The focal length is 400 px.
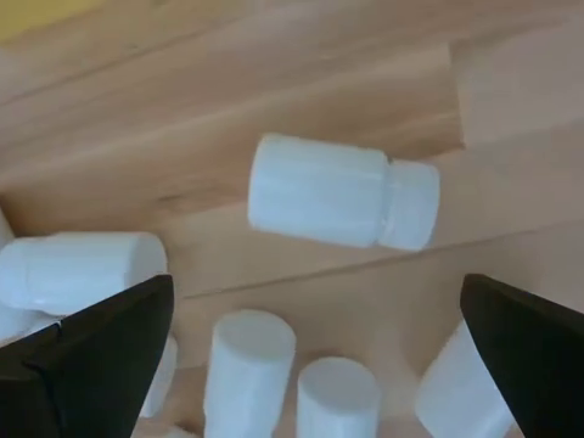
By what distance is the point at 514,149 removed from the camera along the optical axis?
170 millimetres

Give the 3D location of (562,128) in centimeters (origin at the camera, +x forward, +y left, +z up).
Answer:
(16.5, -11.2, 3.8)

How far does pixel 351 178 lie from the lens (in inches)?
5.74

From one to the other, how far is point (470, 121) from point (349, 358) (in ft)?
0.43

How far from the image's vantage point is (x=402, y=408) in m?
0.22

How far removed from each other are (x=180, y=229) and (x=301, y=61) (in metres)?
0.10

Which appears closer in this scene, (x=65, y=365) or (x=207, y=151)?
(x=65, y=365)

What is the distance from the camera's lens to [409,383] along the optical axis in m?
0.21

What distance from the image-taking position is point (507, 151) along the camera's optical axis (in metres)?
0.17

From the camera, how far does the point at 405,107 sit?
0.17 metres

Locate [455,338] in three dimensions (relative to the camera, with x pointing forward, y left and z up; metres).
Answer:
(0.181, -0.074, -0.055)

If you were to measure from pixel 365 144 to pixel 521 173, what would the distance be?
0.07 meters

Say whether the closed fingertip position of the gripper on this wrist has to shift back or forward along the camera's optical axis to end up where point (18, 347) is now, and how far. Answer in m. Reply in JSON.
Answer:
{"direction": "back", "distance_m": 0.045}

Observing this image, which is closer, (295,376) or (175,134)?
(175,134)

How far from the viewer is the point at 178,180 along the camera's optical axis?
19.1cm

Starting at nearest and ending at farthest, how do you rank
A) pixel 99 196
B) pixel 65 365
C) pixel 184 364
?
pixel 65 365, pixel 99 196, pixel 184 364

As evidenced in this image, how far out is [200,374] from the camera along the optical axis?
225mm

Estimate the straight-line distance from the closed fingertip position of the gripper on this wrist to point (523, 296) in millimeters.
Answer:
49

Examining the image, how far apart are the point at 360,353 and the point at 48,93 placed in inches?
8.00

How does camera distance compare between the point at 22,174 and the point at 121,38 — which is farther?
the point at 22,174

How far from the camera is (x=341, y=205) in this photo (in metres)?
0.15

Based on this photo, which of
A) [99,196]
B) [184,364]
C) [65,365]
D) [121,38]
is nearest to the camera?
[65,365]

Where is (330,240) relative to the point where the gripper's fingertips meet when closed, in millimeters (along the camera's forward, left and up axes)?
(51, -8, 11)

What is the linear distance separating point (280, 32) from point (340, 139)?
52mm

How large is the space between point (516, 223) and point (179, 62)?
167mm

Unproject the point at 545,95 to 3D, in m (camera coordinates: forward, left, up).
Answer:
(0.162, -0.103, 0.050)

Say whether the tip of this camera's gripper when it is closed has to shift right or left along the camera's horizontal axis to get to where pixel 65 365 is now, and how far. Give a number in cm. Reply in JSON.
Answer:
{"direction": "left", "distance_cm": 4.4}
